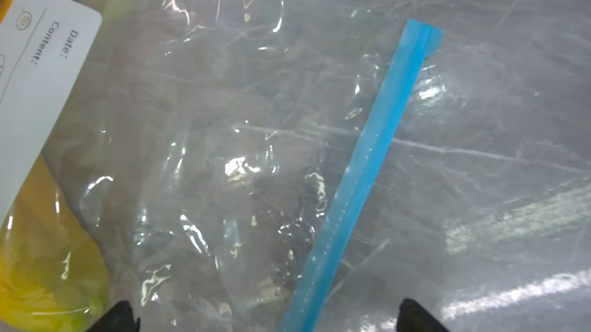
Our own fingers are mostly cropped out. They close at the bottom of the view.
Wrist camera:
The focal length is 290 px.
[INFO] shift to point the fingers at the blue zip strip at (421, 36): right by 6.7 cm, then up by 7.3 cm
[INFO] viewer distance to the blue zip strip at (421, 36): 12.7 cm
